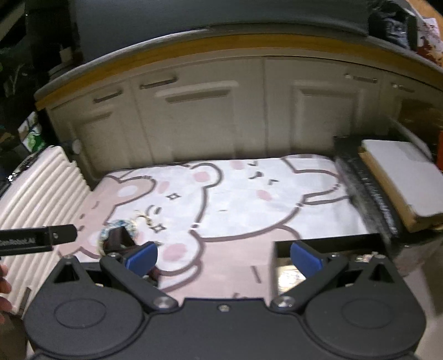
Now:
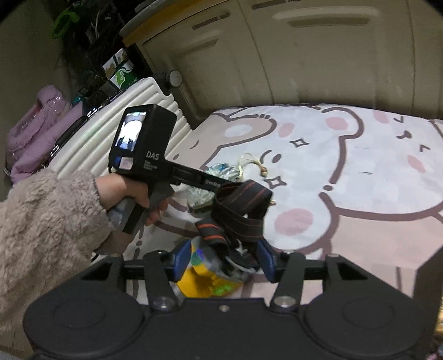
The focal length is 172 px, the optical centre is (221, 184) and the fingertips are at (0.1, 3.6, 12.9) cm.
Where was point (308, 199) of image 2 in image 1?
[181, 236]
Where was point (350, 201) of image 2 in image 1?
[211, 231]
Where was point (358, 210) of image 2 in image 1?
[218, 237]
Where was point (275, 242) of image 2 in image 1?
[165, 267]
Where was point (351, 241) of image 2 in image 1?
[215, 257]
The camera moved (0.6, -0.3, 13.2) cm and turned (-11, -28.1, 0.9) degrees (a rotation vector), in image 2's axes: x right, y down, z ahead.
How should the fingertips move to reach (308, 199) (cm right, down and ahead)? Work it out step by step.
Match in image 1: (181, 236)
Lens distortion: too large to triangulate
Depth: about 22.7 cm
Right of the camera: about 12.7 cm
Down from the camera: about 2.2 cm
Offset = (right, down, depth) - fingertips = (12.7, 2.2, 22.7) - (0.1, 3.6, 12.9) = (12.6, -1.4, 9.8) cm
Would the fingertips close on that exact spot? no
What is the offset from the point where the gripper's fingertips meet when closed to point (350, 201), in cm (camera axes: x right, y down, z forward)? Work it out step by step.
Match in image 1: (211, 231)
Lens distortion: too large to triangulate
Depth: about 19.2 cm
Right of the camera: about 18.2 cm
Down from the camera: about 2.4 cm
Offset = (right, down, depth) - fingertips = (18.2, 2.4, 19.2) - (0.1, 3.6, 12.9) = (18.1, -1.2, 6.3) cm
Would the fingertips close on that exact spot? no
